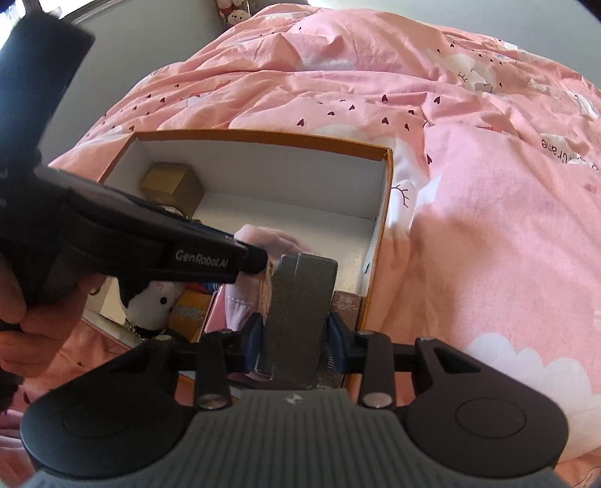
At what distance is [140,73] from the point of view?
3.938 ft

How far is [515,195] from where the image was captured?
8.13 inches

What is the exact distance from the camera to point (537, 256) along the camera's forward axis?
17.6 centimetres

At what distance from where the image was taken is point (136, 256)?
74 millimetres

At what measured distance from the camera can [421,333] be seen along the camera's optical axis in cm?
19.9

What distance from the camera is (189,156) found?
0.30m

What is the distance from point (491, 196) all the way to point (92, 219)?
0.30m

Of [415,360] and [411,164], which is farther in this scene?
[411,164]

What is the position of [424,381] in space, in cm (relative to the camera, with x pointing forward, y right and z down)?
(6.9, 3.7, 3.7)

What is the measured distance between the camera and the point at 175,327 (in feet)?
0.77

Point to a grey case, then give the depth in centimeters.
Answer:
(301, 308), 13.5 centimeters

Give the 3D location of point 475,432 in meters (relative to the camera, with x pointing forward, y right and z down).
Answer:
(0.040, 0.037, 0.037)

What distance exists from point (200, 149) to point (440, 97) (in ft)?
1.22

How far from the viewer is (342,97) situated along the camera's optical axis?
423mm

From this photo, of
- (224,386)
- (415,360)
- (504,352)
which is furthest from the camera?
(504,352)

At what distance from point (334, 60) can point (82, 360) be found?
68.1 centimetres

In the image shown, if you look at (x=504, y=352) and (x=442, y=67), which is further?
(x=442, y=67)

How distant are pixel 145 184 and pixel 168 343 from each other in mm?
298
